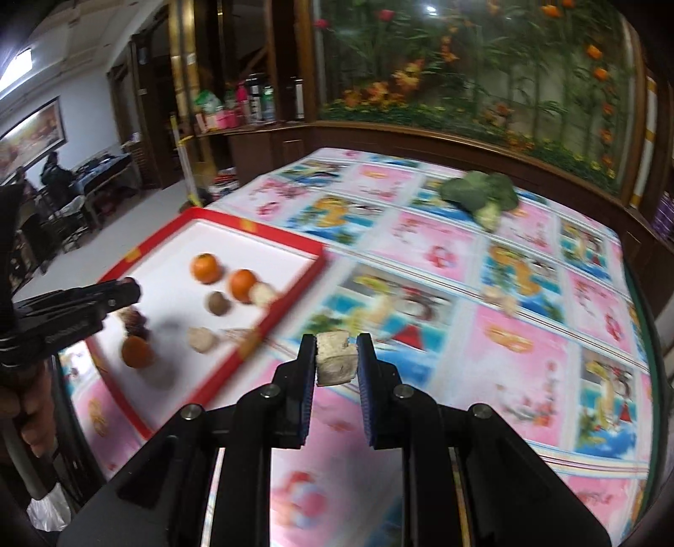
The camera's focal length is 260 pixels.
Q: Taking 19 inches as the threshold, is point (457, 132) beyond it from the camera? (yes/no)
A: Yes
Q: From where this photo was taken, how far away is point (133, 332)? In inches, please. Just the number.
A: 8
Q: please estimate depth for the patterned tablecloth @ (527, 349)
In inches, please. Just the number.
A: 8
Q: Estimate, in the real 3D scene, the distance from point (128, 161) to the patterned tablecloth @ (527, 349). In inches, please. Just the number.
A: 163
Q: depth of the pale cube @ (335, 358)
In inches, please. Just the number.
A: 4
Q: Need the closer of point (285, 313) and point (128, 161) to the camera.
A: point (285, 313)
Q: Please report the distance between the lens and point (131, 320). In inches, please. Just the number.
A: 9
